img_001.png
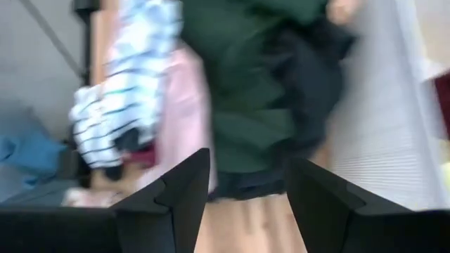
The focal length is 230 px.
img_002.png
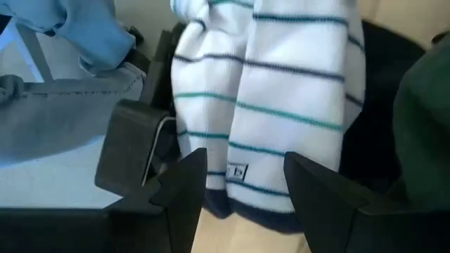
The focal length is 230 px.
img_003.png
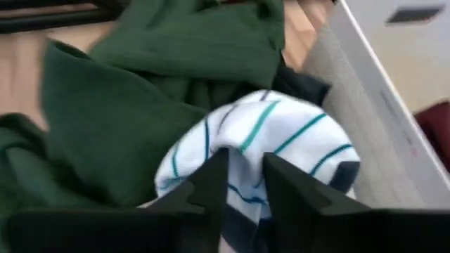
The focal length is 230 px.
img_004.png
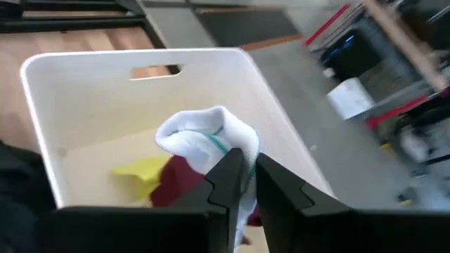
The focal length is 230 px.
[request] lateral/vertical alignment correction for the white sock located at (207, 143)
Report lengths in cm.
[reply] Left 1.9 cm, up 0.6 cm.
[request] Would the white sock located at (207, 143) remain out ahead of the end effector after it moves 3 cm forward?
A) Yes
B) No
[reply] B) No
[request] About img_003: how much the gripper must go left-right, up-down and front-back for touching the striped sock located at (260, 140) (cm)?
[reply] Right 0.6 cm, up 1.3 cm, back 0.0 cm.
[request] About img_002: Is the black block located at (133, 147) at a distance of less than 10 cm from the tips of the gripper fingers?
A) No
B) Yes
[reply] B) Yes
